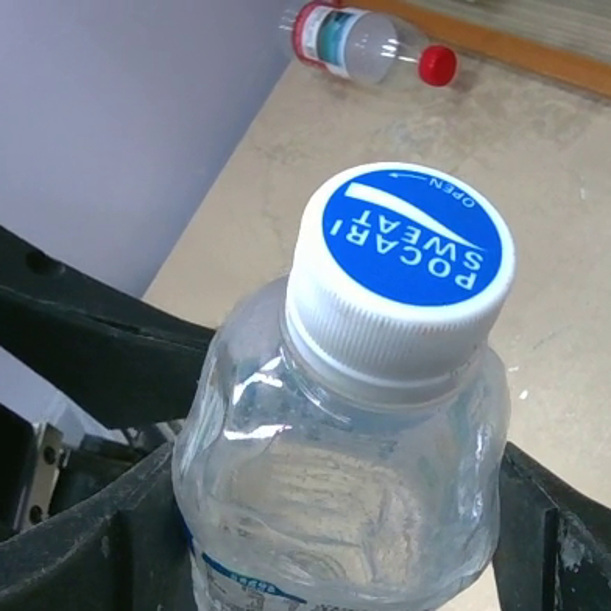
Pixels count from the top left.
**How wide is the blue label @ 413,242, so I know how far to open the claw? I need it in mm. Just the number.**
24

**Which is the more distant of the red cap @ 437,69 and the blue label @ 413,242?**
red cap

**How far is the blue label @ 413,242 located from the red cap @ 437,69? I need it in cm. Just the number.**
54.2

